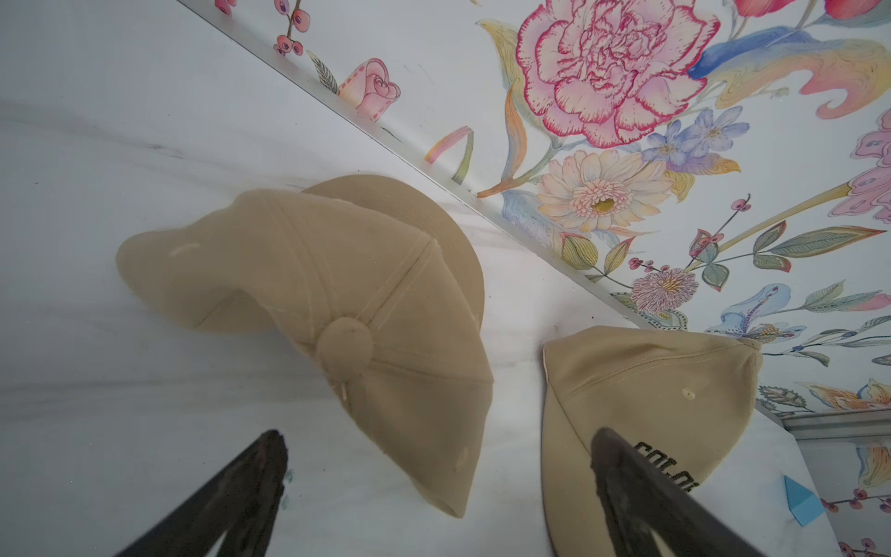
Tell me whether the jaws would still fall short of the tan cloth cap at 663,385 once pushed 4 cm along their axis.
yes
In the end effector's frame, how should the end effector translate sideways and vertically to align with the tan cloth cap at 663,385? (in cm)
right 16.7; down 9.0
